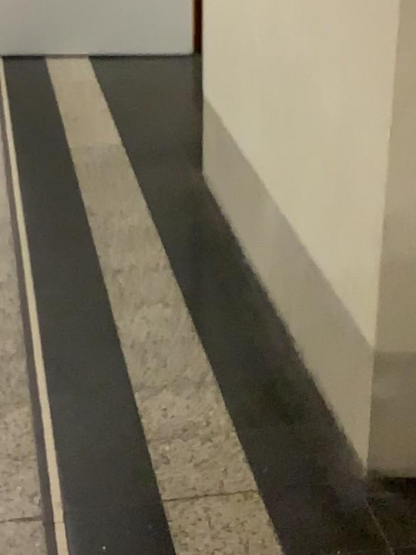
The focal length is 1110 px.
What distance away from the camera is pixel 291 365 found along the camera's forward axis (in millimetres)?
2772

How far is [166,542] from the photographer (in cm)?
220

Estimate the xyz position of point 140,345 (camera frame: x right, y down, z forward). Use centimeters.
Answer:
(-17, 17, 283)

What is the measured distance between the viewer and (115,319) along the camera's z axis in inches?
116

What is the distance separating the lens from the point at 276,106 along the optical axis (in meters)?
2.78

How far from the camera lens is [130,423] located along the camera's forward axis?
2549 millimetres

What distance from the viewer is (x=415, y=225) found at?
84.9 inches

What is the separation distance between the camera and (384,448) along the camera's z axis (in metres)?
2.38

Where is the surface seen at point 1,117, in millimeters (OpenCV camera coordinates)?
(-826, -638, 4355)

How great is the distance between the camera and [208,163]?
3701 millimetres

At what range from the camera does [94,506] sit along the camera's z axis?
2287 mm
